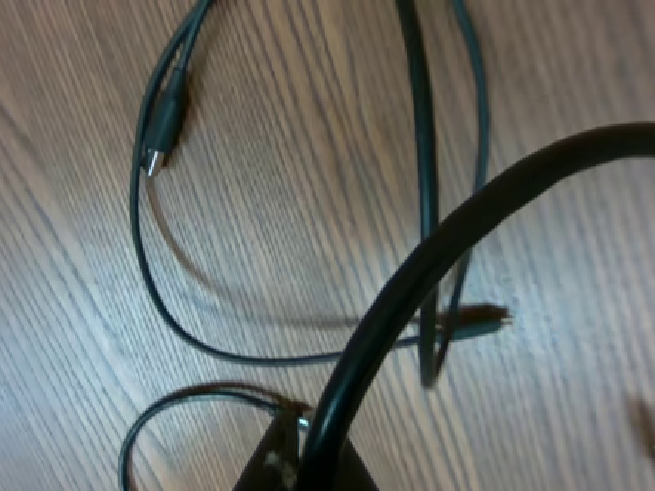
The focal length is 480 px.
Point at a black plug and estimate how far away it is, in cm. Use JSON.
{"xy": [166, 120], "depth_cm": 21.9}
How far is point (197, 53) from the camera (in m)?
0.22
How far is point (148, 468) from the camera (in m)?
0.28
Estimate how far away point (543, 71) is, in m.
0.20
